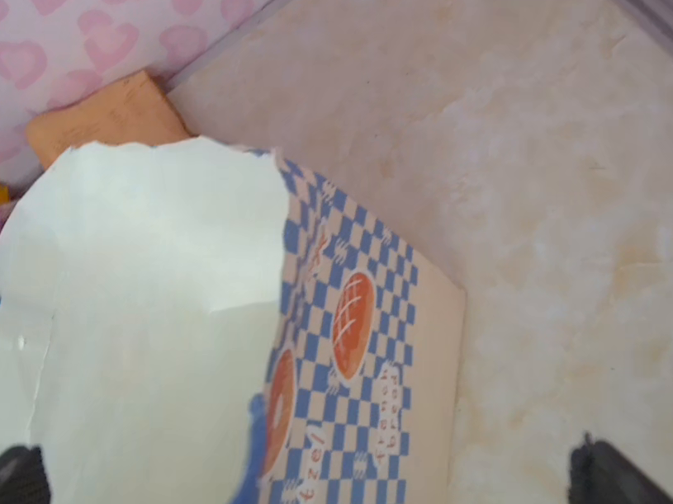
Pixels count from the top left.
### Does the surface at x=306, y=435 sit beyond the 100 mm mark from the camera?
[A] Yes [B] No
[A] Yes

### Does the surface at x=194, y=73 sit beyond the 400 mm mark from the camera?
[A] No [B] Yes
[B] Yes

### Does the surface at x=528, y=503 sit beyond the 200 mm mark from the camera?
[A] No [B] Yes
[B] Yes

### Does the surface at x=575, y=464 sit beyond the 50 mm mark from the camera?
[A] No [B] Yes
[B] Yes

### Does the surface at x=440, y=315 sit beyond the 1000 mm mark from the camera?
[A] No [B] Yes
[A] No

### Does the surface at x=26, y=45 sit beyond the 300 mm mark from the camera?
[A] No [B] Yes
[B] Yes

### What's the depth of the surface at x=328, y=448 in this frame?
[A] 616 mm [B] 289 mm
[B] 289 mm

### Give me the direct distance from the surface at x=328, y=448 to the surface at x=194, y=73.
[A] 287 mm [B] 832 mm [C] 489 mm
[C] 489 mm

